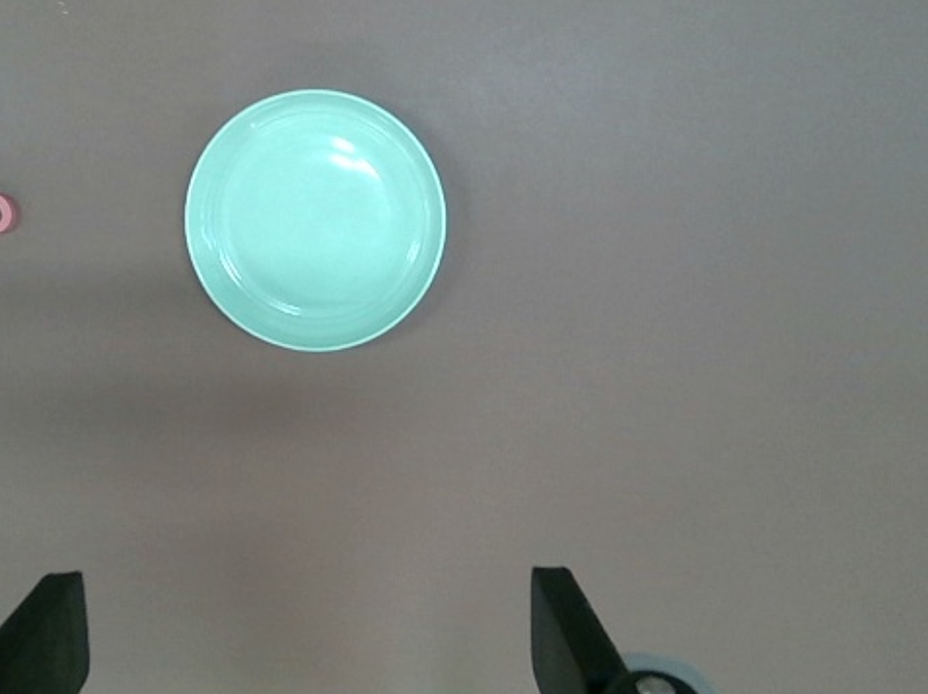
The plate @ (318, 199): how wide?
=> That'd be about 19.7cm.
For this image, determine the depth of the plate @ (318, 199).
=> Maybe 58.9cm.
